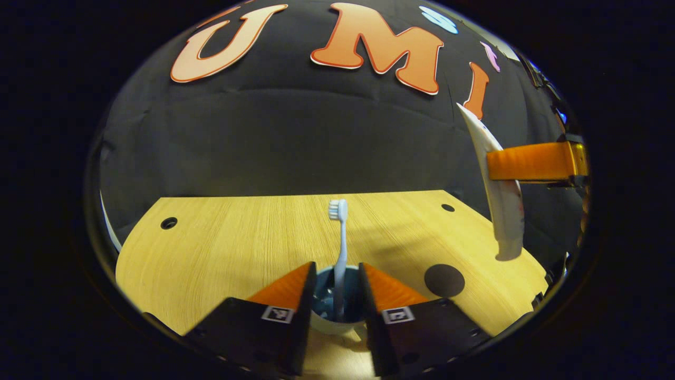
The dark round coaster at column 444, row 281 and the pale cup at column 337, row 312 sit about 26.6 centimetres from each other.
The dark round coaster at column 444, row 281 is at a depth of 24.0 centimetres.
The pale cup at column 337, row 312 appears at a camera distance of 10.4 centimetres.
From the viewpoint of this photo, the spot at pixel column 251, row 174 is 40.1 centimetres away.
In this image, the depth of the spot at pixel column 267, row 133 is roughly 35.4 centimetres.
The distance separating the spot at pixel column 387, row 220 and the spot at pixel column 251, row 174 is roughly 37.9 centimetres.
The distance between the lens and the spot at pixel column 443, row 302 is 5.9 centimetres.
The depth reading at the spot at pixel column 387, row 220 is 41.7 centimetres.
